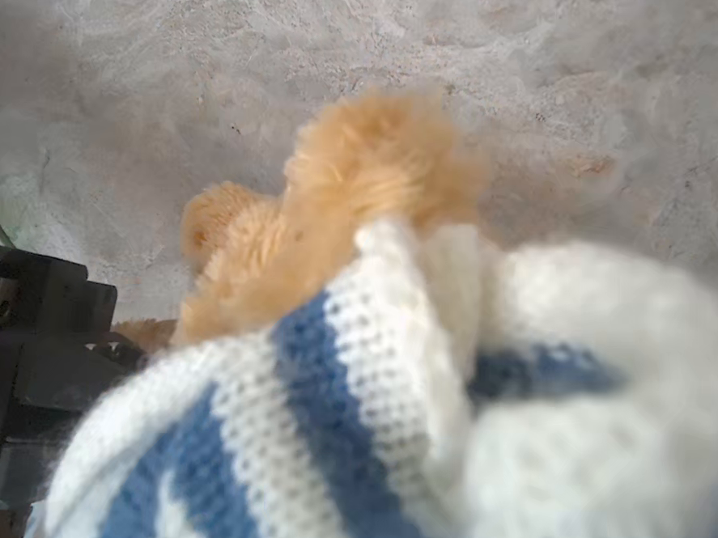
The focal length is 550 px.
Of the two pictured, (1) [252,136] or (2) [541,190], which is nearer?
(2) [541,190]

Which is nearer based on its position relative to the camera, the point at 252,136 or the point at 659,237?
the point at 659,237

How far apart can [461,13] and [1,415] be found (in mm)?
316

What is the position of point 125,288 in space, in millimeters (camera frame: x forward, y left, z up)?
(414, 173, -12)

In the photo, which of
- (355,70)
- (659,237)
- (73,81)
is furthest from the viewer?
(73,81)

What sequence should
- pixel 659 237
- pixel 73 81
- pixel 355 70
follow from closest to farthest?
pixel 659 237 < pixel 355 70 < pixel 73 81

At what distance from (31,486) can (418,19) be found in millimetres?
315

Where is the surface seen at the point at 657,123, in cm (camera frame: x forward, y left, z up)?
(30.7, -17.3, 7.9)

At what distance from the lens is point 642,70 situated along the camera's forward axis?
311 mm

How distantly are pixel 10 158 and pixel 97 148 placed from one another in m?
0.088

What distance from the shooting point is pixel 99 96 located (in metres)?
0.435

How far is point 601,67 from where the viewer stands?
1.043 feet

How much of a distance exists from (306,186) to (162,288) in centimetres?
33.7

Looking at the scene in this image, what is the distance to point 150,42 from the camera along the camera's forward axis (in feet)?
1.385

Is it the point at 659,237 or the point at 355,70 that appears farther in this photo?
the point at 355,70

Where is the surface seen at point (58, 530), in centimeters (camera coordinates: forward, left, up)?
(8.6, 4.5, -3.6)

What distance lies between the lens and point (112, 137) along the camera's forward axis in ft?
1.403

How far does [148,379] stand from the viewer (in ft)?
0.294

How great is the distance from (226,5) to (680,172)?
0.329 metres

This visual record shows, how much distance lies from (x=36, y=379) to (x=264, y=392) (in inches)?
5.99

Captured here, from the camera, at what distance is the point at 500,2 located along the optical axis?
339 mm

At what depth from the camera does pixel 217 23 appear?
405 millimetres

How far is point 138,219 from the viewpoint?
41.4cm
